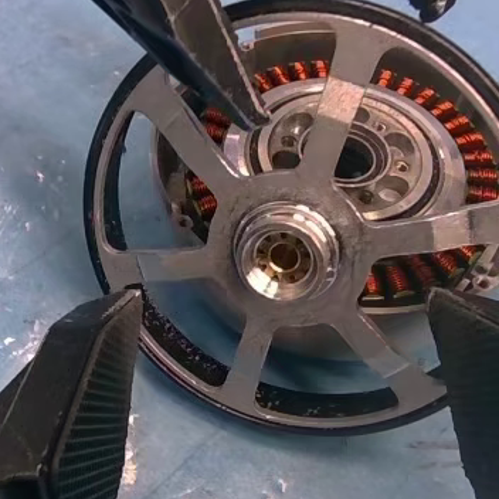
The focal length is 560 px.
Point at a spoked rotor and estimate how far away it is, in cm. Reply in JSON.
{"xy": [389, 186], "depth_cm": 11.6}
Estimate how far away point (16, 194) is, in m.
0.156
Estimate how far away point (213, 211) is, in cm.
12.0
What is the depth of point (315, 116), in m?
0.110
